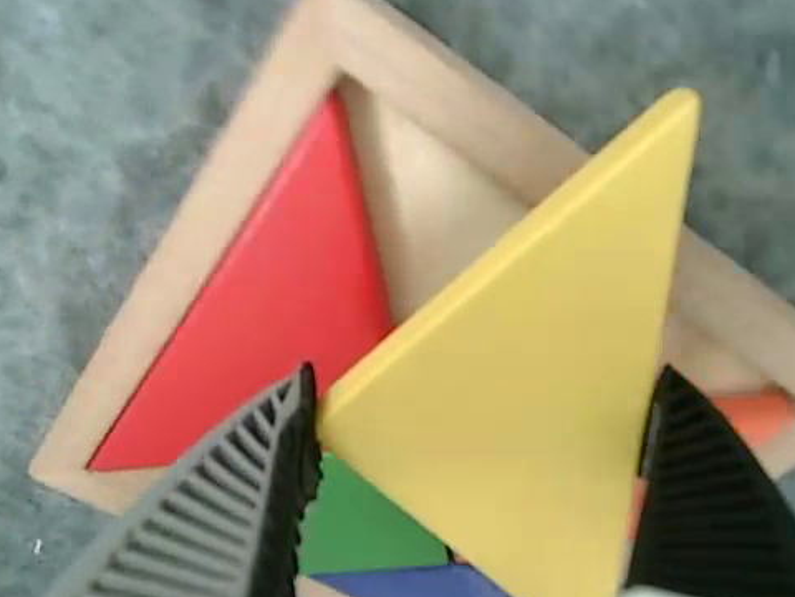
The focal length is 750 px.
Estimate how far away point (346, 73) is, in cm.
11.6
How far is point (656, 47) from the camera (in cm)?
11.3
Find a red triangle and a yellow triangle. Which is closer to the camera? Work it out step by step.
Red triangle: pixel (295, 291), depth ~ 12.9 cm
Yellow triangle: pixel (491, 417), depth ~ 10.8 cm
Compare the depths: 10.8 < 12.9
Closer: yellow triangle
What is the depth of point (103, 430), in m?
0.150
